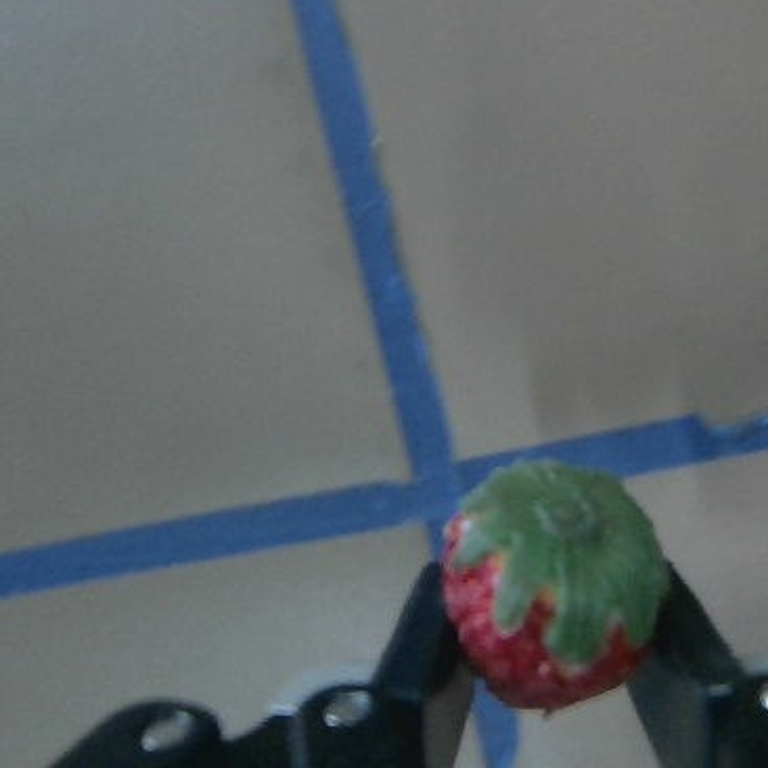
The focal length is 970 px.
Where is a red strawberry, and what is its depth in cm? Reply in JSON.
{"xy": [555, 570], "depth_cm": 12.5}
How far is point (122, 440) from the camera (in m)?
0.205
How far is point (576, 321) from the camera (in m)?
0.191
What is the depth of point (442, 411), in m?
0.196
